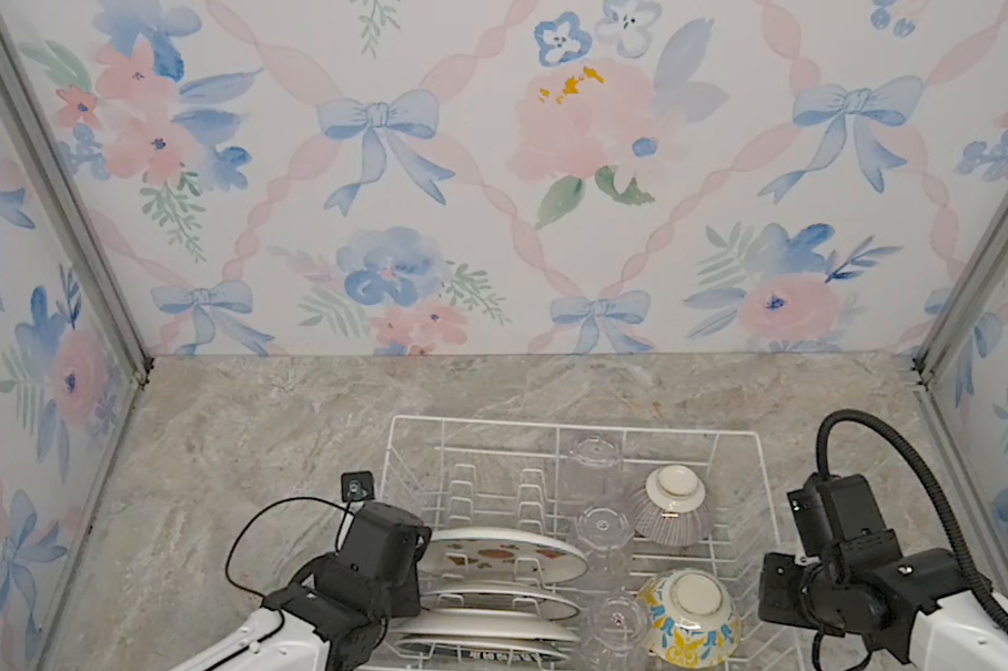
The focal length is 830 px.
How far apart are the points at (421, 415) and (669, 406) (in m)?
0.35
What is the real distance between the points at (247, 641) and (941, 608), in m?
0.48
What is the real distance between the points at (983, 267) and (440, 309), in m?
0.73
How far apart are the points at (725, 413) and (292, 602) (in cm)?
73.1
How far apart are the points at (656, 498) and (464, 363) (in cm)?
38.3
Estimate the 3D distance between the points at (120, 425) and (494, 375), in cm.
55.3
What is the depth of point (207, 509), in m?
1.06
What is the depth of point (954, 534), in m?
0.58
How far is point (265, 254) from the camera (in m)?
1.12
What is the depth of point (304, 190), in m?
1.05
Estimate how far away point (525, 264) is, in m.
1.14
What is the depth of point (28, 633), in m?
0.99
